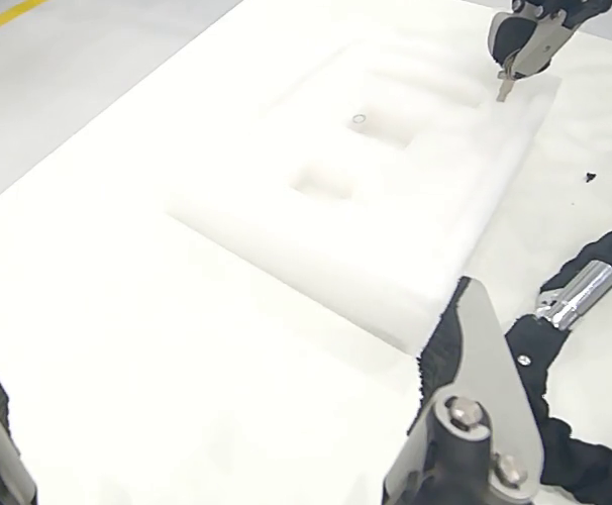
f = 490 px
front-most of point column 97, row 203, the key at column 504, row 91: point column 97, row 203
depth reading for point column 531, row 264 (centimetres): 38.3
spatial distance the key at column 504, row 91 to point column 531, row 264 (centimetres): 16.0
